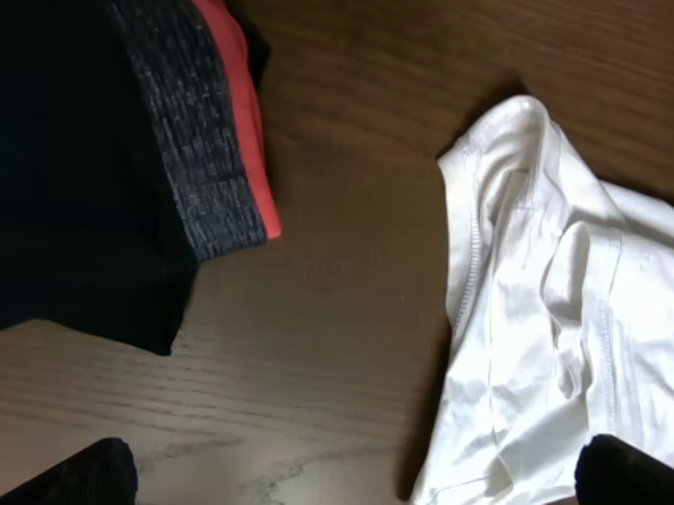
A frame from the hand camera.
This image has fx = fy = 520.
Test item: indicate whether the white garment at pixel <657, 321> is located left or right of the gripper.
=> Right
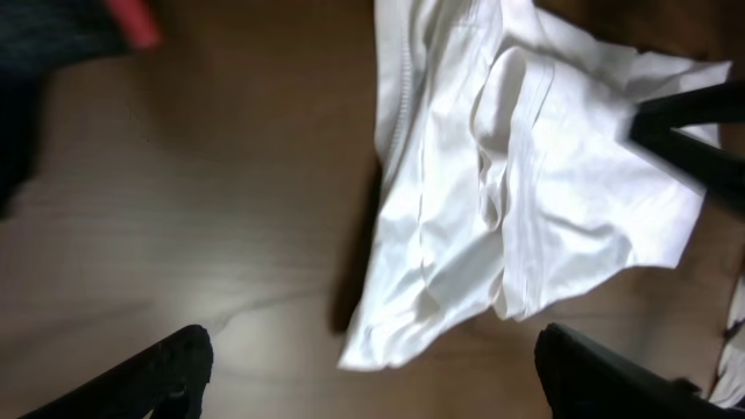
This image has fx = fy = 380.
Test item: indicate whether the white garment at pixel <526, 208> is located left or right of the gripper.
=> Right
